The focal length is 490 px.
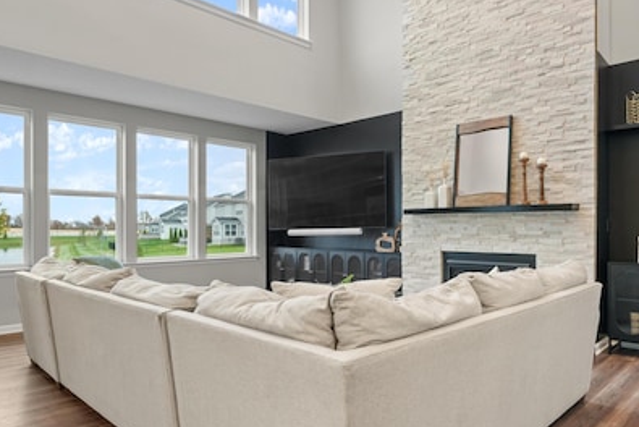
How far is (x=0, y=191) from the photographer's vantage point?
5.29 m

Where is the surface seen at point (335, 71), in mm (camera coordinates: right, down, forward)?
(242, -2038, 7211)

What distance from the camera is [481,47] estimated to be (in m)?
5.04

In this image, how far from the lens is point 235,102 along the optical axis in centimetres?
599

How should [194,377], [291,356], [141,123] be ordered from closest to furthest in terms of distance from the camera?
[291,356] < [194,377] < [141,123]

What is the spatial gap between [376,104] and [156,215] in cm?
332

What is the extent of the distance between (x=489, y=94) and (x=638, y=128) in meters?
1.36

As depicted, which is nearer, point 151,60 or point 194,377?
point 194,377

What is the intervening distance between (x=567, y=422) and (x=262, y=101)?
190 inches

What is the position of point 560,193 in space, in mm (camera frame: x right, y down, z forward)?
(2188, -178, 4414)

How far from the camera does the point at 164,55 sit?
17.3 feet

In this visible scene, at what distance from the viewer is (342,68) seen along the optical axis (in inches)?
285

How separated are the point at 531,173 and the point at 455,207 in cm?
78

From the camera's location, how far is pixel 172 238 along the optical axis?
678cm

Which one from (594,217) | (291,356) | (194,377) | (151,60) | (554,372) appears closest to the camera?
(291,356)

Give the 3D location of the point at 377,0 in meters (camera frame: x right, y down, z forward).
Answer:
(0.80, -2.87, 6.77)

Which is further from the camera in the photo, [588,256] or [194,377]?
[588,256]

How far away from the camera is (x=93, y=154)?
237 inches

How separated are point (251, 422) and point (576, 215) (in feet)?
12.3

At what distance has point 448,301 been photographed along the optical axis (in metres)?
1.87

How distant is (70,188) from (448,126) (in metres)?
4.37

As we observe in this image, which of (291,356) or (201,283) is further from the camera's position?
(201,283)

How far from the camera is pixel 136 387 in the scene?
225 centimetres
